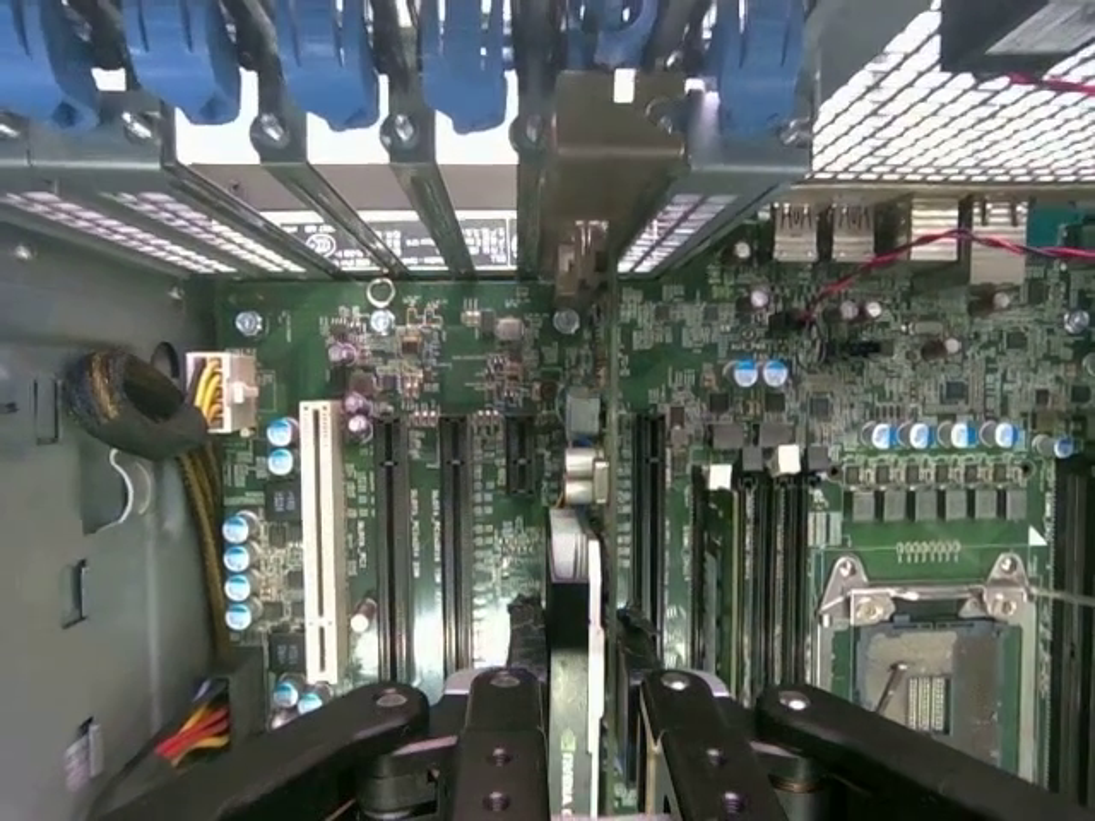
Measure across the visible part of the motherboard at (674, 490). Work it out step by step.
Real size ≈ 27.5 cm
Opposite edges: (226, 458), (1057, 518)
Size in the image = √((1057 - 226)² + (518 - 458)²) = 833 px
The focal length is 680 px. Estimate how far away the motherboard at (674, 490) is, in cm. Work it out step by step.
Depth = focal length × real size / size in the image = 680 × 27.5 / 833 = 22.4 cm
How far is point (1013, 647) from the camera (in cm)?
22.6
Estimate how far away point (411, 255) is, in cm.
18.3
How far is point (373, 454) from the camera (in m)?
0.212
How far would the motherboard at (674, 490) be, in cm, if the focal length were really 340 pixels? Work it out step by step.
Depth = focal length × real size / size in the image = 340 × 27.5 / 833 = 11.2 cm
